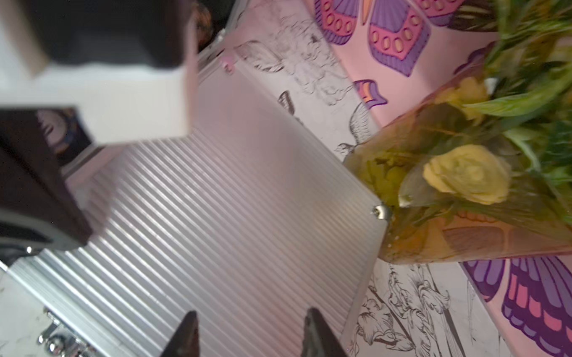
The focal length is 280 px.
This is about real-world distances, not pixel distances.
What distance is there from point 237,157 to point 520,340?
1.504 ft

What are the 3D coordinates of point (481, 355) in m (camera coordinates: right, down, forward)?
(0.225, 0.193, 0.370)

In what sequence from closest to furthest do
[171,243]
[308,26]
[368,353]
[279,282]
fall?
[171,243], [279,282], [368,353], [308,26]

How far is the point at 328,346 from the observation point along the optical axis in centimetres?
8.0

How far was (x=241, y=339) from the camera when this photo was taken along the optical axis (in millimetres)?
174

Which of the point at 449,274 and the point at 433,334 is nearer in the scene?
the point at 433,334

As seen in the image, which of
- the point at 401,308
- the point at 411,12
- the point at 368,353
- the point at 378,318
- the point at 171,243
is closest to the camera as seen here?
the point at 171,243

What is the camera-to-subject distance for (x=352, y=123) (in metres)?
0.396

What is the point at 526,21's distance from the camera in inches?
8.21

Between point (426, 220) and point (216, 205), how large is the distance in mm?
207

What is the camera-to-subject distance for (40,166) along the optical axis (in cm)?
10.4

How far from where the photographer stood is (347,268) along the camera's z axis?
233mm

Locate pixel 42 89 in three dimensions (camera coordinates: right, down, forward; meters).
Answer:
(-0.053, -0.018, 0.054)

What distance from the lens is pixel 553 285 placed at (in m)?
0.380

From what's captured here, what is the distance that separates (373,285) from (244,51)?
290 mm

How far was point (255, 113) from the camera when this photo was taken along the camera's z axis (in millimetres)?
238

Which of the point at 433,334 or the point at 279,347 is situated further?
the point at 433,334

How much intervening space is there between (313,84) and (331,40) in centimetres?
12.6

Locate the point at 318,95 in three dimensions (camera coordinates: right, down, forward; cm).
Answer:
(4.0, -10.3, 37.9)

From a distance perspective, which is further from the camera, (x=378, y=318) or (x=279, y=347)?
(x=378, y=318)

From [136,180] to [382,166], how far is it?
0.267 meters

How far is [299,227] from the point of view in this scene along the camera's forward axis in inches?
8.79

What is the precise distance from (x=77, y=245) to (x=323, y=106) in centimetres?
31.2
